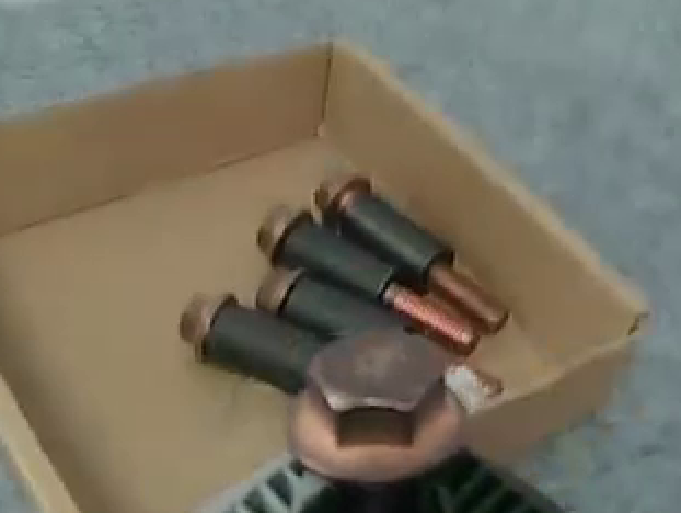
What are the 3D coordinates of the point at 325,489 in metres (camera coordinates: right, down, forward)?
(-0.002, 0.027, 0.113)

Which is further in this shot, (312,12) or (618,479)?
(312,12)

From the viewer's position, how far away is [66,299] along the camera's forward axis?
33.4cm

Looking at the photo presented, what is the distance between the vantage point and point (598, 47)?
44.6 centimetres

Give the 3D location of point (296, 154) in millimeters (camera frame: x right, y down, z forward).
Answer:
(-16, -39, 386)

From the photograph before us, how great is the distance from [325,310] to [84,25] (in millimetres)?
203

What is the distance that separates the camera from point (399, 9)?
464 mm

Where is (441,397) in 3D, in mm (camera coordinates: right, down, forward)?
(12, 17, 117)

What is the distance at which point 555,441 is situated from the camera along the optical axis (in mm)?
291

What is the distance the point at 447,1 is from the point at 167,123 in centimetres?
17.2

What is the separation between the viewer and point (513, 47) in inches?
17.50

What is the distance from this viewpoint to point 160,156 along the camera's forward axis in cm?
36.6

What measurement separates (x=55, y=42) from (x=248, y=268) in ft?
0.51

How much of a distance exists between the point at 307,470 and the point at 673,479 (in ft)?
0.64

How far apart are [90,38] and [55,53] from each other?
1.7 centimetres

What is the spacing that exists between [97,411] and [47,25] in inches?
8.20

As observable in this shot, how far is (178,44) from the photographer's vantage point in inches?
17.32

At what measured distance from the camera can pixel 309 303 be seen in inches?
12.44

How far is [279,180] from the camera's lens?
37.6 cm
